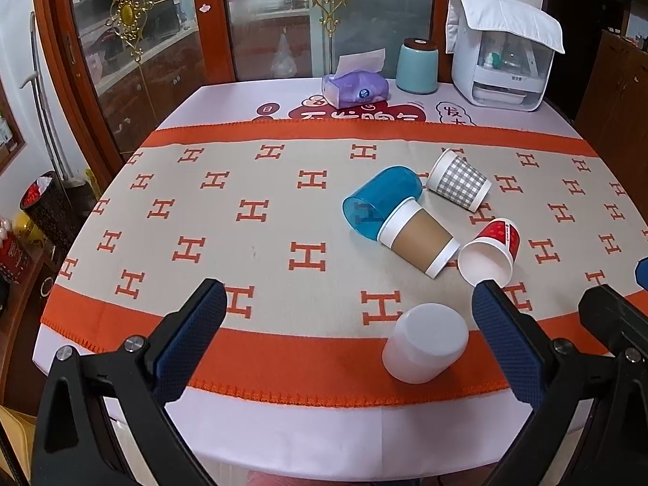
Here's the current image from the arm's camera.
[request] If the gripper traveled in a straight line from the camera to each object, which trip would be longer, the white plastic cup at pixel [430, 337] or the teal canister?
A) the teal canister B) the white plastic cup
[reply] A
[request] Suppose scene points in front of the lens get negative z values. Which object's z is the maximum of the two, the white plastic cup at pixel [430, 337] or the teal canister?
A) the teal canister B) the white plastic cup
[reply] B
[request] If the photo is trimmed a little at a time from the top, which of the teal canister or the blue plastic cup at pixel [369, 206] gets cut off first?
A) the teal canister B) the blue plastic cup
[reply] A
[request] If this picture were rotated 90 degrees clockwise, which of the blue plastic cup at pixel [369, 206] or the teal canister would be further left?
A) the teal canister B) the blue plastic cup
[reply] B
